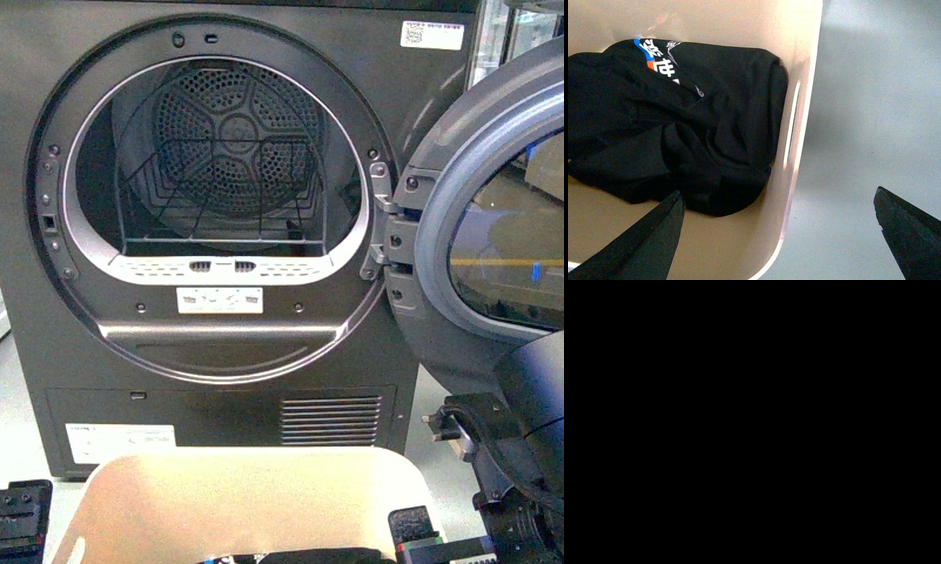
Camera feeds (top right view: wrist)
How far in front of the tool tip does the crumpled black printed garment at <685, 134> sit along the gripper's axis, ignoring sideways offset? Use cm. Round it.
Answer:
21
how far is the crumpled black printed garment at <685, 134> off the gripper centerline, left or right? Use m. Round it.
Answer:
left by 0.11
